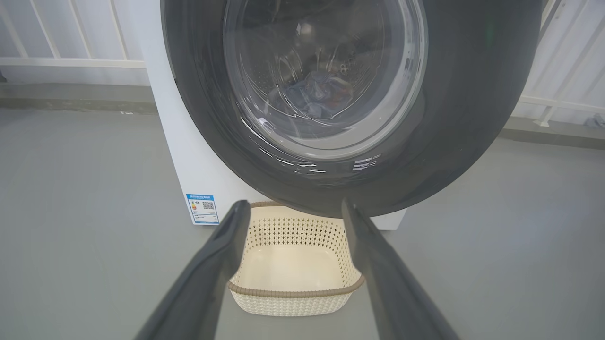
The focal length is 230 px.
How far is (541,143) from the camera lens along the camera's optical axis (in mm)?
1273

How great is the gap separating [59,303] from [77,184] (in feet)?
1.351

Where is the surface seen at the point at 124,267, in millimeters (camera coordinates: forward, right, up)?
(521, -419, -240)

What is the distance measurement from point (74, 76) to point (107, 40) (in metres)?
0.356

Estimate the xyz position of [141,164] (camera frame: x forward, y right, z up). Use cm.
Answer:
(80.3, -57.7, 0.2)

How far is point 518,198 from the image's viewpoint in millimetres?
857

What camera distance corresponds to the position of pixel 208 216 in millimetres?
594

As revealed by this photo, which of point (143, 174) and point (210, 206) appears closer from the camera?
point (210, 206)

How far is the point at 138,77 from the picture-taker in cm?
109.0

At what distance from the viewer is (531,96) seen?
1271mm

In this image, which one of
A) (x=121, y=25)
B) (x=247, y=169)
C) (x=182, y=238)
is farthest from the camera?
(x=121, y=25)

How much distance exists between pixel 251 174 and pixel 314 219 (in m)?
0.219

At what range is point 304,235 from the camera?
593mm

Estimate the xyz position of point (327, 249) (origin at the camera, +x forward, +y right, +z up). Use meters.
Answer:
(0.599, 0.062, -0.220)

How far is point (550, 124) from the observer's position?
4.253 feet

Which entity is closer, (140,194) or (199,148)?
(199,148)

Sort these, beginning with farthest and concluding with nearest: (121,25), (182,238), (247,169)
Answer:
(121,25)
(182,238)
(247,169)

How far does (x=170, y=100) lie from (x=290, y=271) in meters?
0.454

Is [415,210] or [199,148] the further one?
[415,210]

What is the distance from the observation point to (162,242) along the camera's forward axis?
585 millimetres

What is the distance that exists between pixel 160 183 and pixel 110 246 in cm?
23.8

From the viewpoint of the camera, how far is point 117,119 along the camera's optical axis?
1.015 metres

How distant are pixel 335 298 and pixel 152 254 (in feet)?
1.500
